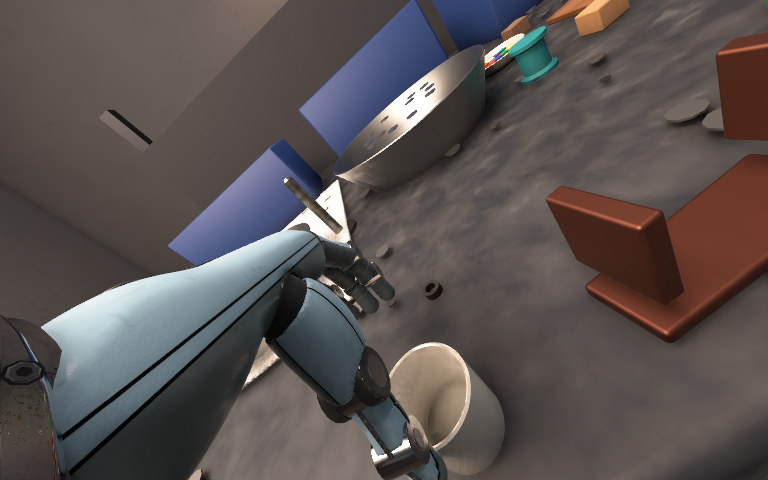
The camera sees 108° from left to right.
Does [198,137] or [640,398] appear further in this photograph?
[198,137]

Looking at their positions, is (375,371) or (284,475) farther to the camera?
(284,475)

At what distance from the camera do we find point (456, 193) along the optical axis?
396mm

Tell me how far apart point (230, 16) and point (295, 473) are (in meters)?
2.23

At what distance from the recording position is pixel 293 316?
100mm

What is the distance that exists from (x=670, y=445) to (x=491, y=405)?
2.99 inches

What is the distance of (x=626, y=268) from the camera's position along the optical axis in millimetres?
135

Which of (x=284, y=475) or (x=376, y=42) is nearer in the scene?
(x=284, y=475)

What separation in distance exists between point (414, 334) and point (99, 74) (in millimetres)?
2429

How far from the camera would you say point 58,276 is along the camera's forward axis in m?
1.67

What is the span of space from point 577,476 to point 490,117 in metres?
0.50

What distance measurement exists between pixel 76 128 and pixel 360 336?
2585 mm

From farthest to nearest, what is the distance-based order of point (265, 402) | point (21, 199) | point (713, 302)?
point (21, 199) → point (265, 402) → point (713, 302)

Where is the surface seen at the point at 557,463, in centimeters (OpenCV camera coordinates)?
(8.9, 11.5, 14.5)

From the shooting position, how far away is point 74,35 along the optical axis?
1.56 m

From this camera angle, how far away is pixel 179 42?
1.66 meters

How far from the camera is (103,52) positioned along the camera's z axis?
5.283ft

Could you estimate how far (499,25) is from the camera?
32.70 inches

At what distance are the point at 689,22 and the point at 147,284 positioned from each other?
539mm

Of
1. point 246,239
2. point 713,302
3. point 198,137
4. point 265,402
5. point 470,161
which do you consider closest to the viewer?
point 713,302

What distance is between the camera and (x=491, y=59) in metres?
0.67

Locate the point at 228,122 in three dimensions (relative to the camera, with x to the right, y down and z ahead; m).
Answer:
(-0.665, -0.503, 1.202)

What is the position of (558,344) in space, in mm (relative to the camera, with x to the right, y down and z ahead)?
(113, 68, 182)
